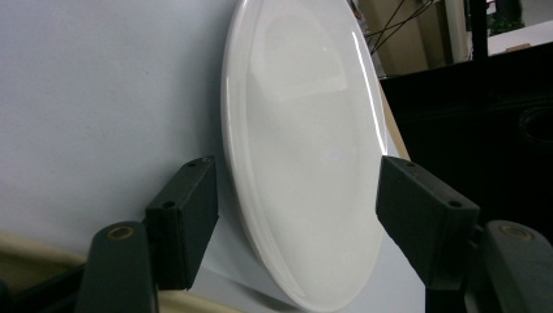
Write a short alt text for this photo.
White plate between dark gripper fingers
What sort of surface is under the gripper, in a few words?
A smooth, pale grey tabletop
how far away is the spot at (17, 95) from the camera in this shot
68 millimeters.
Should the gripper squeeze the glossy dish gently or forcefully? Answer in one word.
Gently
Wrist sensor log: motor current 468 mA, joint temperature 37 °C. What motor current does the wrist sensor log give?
The motor current is 468 mA.
